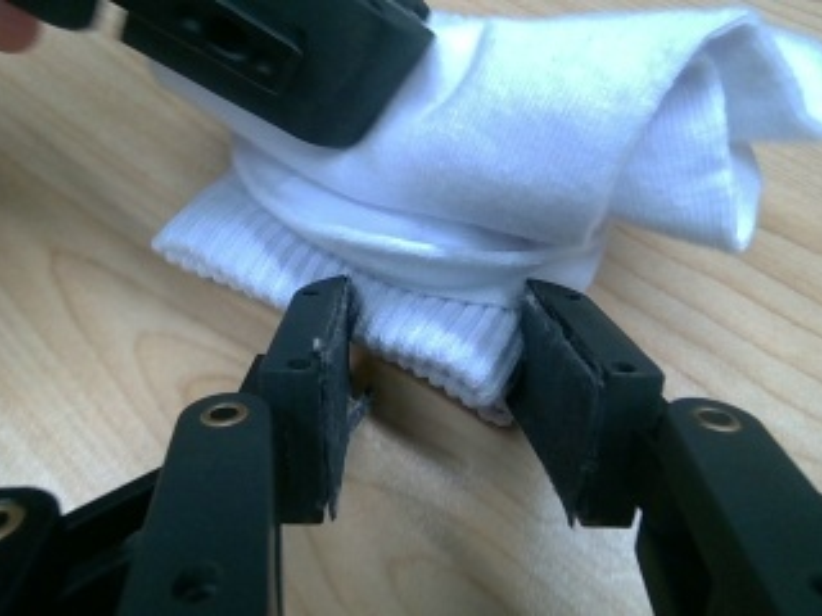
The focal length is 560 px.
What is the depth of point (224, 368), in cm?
11.0
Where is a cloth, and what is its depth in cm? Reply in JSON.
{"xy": [568, 121], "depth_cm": 6.9}
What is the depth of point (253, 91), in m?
0.080
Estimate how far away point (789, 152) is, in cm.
14.6
